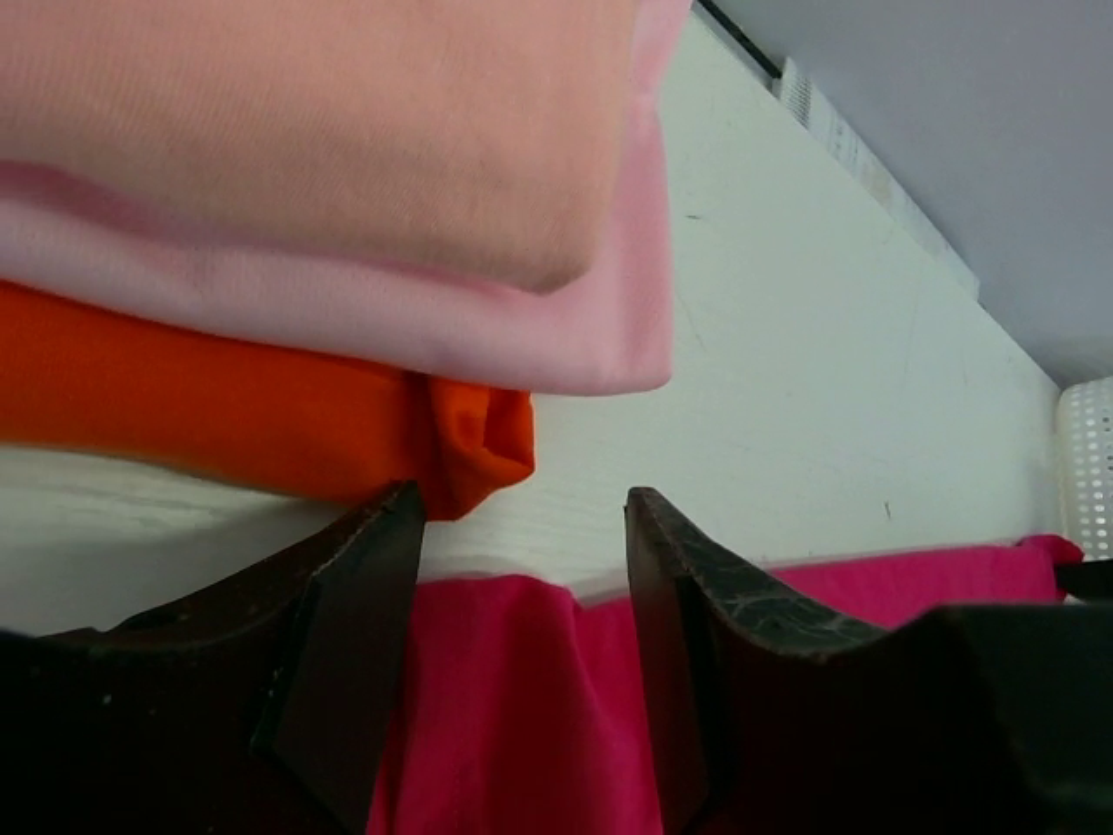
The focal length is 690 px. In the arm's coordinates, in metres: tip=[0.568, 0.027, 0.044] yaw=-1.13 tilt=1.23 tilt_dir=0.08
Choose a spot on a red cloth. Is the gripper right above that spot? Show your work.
Red cloth: pixel (519, 734)
Spot straight below the gripper: (458, 506)
Offset right in the image: about 0.013 m
Offset up in the image: about -0.052 m
Image right, in the arm's axes = (cos(yaw), sin(yaw)) = (cos(-1.13), sin(-1.13)) = (0.427, -0.904)
Image up, in the arm's axes = (-sin(yaw), cos(yaw)) = (0.904, 0.427)
Move = offset right * image right + offset up * image up = 0.013 * (0.427, -0.904) + (-0.052) * (0.904, 0.427) = (-0.041, -0.034) m
New position = tip + move = (0.568, 0.027) + (-0.041, -0.034) = (0.527, -0.007) m
Length of the move = sqrt((-0.041)^2 + (-0.034)^2) = 0.053 m
Lined up (within 0.02 m)? 0.053 >= 0.02, so no
